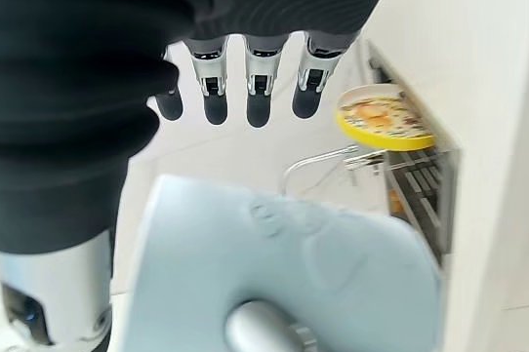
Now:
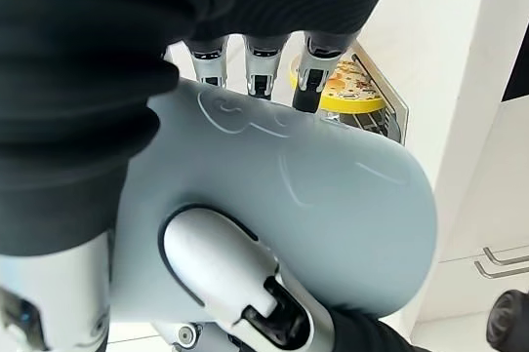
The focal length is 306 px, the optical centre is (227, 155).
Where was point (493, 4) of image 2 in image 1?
[527, 57]
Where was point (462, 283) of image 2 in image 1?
[527, 336]
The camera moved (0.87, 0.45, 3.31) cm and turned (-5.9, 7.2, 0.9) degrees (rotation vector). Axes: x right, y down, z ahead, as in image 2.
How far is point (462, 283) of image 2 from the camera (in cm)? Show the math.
In image 1: (527, 336)
Lens distortion: too large to triangulate
Estimated depth ≈ 74.8 cm
